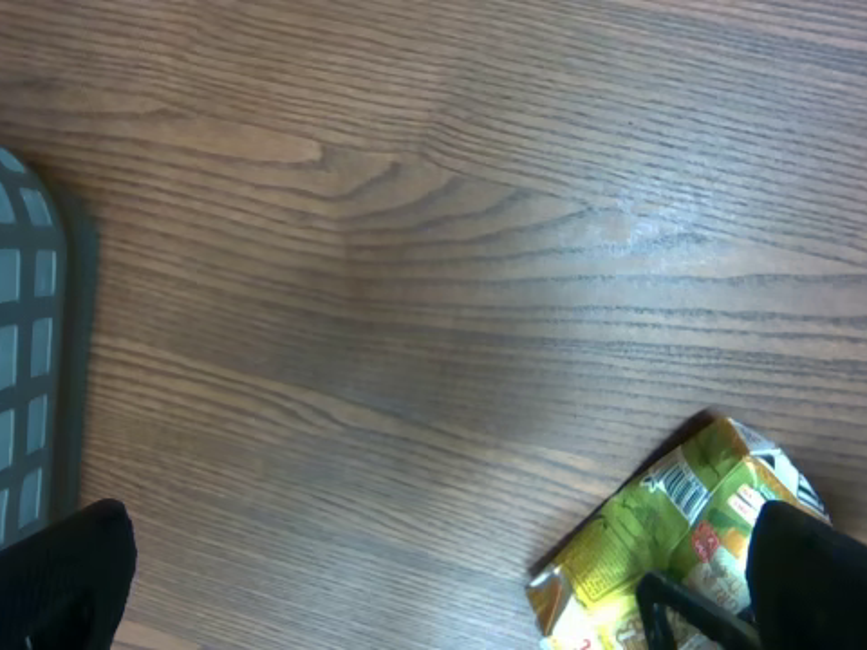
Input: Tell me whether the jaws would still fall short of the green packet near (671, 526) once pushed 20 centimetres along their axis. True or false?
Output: false
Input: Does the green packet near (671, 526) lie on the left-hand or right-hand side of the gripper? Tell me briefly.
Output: Right, that's it.
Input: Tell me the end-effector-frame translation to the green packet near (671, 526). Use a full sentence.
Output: The gripper should go 10.7 centimetres to the right, 12.1 centimetres down and 12.3 centimetres forward.
